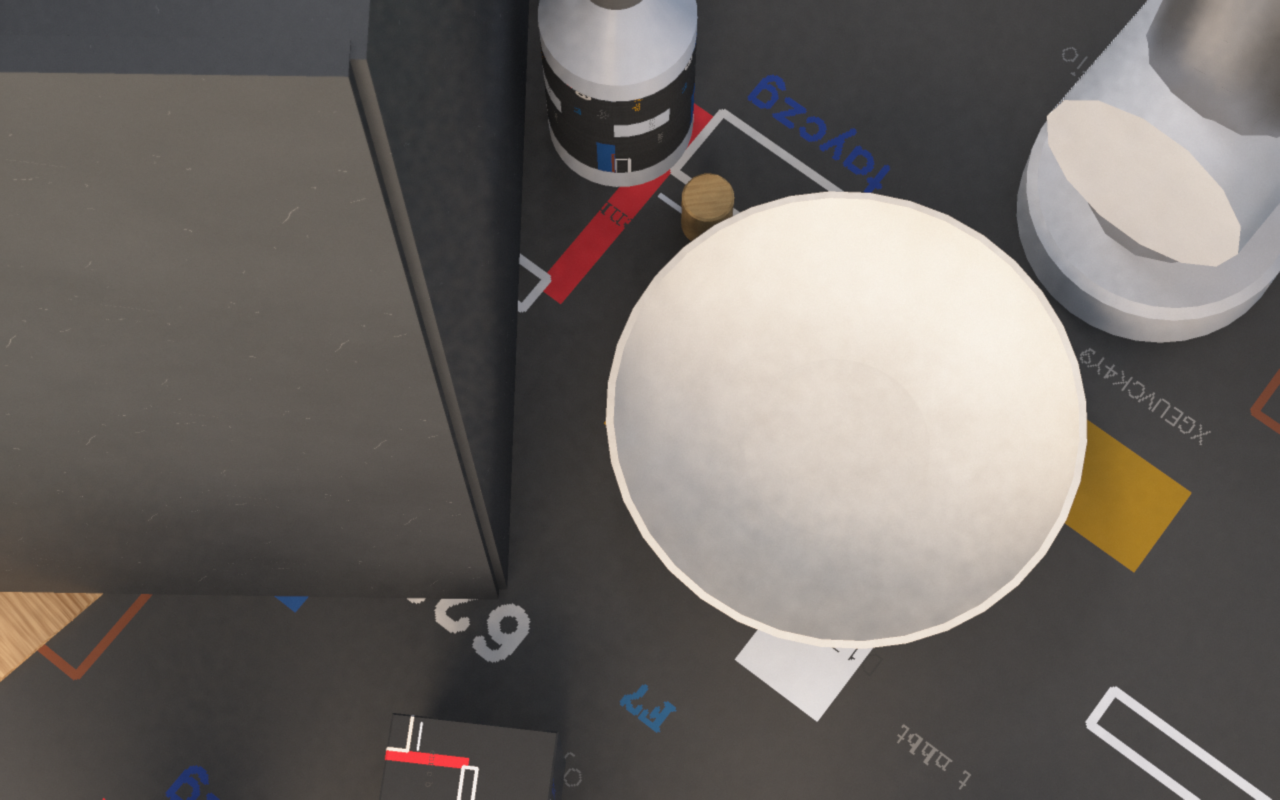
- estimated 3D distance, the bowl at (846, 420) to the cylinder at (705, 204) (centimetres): 11.0
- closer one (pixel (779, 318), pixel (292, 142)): pixel (292, 142)
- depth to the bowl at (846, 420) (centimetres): 94.5
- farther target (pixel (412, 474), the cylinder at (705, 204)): cylinder at (705, 204)
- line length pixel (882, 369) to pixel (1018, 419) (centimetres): 6.3
